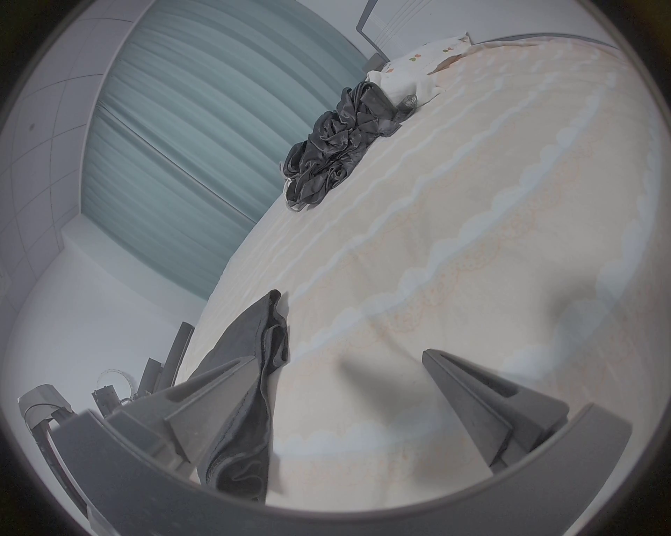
Question: Tell me the distance between the camera and the spot at pixel column 328, row 126. [cm] Tell me briefly.
Answer: Its depth is about 32.5 cm.

Question: Tell me the distance between the camera and the spot at pixel column 223, row 326. [cm] Tell me briefly.
Answer: Its depth is about 42.3 cm.

Question: Tell me the distance between the camera and the spot at pixel column 372, row 409. [cm] Tell me briefly.
Answer: Its depth is about 8.0 cm.

Question: Tell me the distance between the camera and the spot at pixel column 347, row 187. [cm] Tell me briefly.
Answer: Its depth is about 28.7 cm.

Question: Tell me the distance between the camera and the spot at pixel column 491, row 337. [cm] Tell me briefly.
Answer: Its depth is about 6.0 cm.

